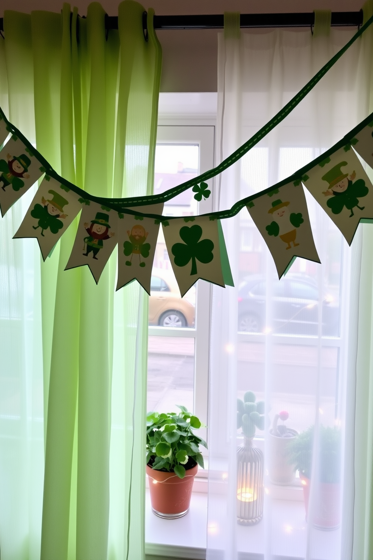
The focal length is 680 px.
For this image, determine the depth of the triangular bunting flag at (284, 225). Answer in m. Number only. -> 1.35
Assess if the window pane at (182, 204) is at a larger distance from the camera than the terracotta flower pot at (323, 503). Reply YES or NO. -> YES
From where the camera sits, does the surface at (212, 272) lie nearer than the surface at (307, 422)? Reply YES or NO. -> YES
